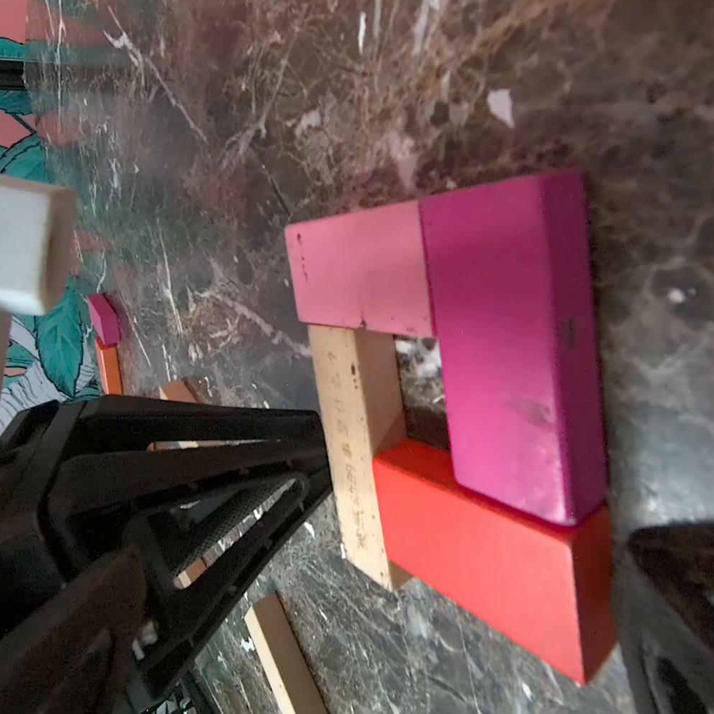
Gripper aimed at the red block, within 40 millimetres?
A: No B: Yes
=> B: Yes
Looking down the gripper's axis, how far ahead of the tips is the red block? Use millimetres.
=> 7 millimetres
